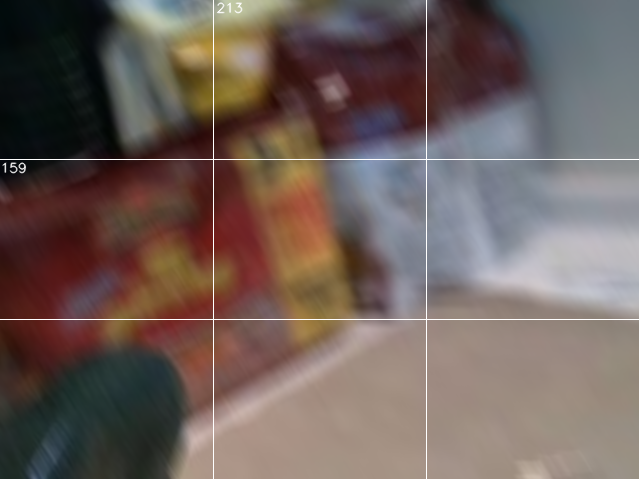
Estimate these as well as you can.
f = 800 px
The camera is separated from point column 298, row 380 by 39.7 cm.
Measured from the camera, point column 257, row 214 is 39.7 cm away.
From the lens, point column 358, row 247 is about 45.1 cm away.
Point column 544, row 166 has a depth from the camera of 53.4 cm.
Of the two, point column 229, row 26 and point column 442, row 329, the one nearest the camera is point column 442, row 329.
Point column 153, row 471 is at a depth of 8.8 cm.
